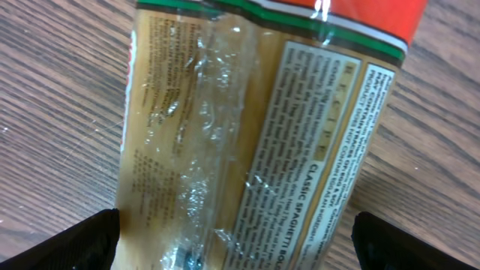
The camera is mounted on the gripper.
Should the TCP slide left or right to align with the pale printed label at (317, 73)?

right

